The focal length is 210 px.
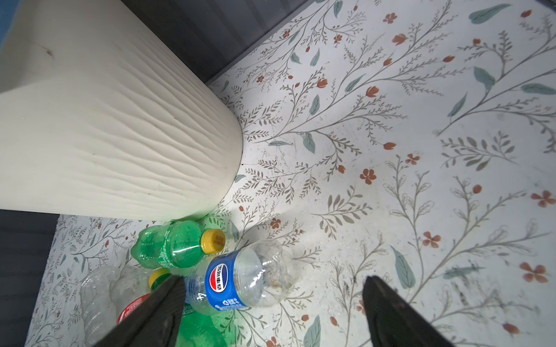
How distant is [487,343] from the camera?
0.16m

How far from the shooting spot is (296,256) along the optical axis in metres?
0.25

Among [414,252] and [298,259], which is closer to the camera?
[414,252]

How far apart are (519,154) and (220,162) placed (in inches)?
12.42

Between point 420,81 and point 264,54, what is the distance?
272 mm

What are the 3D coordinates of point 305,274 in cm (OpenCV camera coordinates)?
(3.1, 10.8, 24.2)

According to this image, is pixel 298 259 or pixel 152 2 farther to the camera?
pixel 152 2

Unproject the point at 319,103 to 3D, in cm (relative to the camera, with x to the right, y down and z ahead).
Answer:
(6.0, -9.5, 30.0)

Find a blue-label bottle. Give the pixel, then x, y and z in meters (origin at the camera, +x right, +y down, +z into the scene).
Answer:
(235, 282), at (-0.043, 0.104, 0.214)

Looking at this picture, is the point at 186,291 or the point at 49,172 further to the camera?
the point at 186,291

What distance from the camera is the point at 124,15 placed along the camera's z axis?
0.20 meters

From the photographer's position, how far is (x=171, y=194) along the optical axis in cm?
26.4

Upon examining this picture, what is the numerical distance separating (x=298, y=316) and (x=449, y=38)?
339mm

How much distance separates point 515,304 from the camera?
0.528ft

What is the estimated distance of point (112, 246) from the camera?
46.2cm

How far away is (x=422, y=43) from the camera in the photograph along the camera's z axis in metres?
0.25

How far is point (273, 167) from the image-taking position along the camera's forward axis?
307 millimetres

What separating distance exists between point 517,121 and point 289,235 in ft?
0.80
